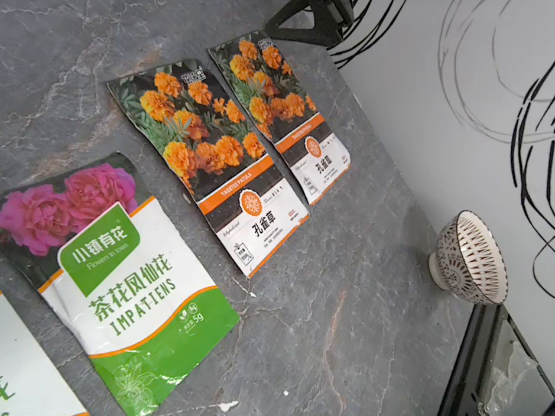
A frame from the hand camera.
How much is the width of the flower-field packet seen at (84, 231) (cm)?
Just about 9.8 centimeters.
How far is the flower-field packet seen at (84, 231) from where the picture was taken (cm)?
Close to 25.1 centimeters.
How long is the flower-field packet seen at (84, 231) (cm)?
About 14.7 centimeters, I think.
